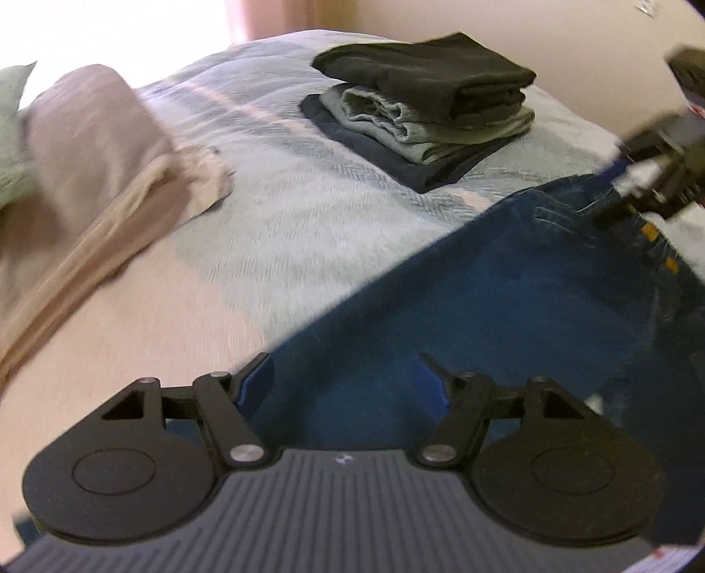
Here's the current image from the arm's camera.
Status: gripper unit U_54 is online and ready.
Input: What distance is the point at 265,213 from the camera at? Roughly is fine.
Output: 0.32 m
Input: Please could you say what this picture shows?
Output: It shows a black gripper in front of a dark blue garment laid on a bed, with folded fabric and pillows nearby.
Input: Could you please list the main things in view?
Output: Bed, pillows, folded clothes, dark blue garment, black grippers
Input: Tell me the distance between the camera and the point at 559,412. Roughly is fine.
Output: 0.08 m
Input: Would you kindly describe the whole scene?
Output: A black gripper in the foreground faces a bed with a pale patterned cover, where a dark blue garment is spread out. A small stack of folded dark and grey-green fabric sits further back, and pillows lie on the left. Part of another black robotic device reaches in from the right, near the garment.
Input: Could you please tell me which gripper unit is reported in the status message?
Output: The status message reports gripper unit U_54.
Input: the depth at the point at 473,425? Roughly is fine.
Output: 0.07 m
